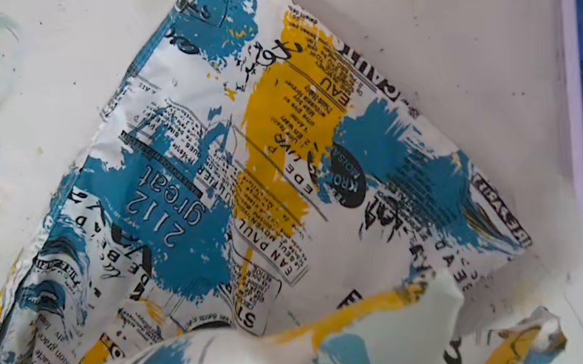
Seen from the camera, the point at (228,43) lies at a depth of 38.6 cm.
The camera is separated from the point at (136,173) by 41.6 cm.
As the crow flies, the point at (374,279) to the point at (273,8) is 20.4 cm.
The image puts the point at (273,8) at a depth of 37.1 cm.
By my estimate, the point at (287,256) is 39.5 cm from the camera.
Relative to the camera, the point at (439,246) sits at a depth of 34.8 cm.
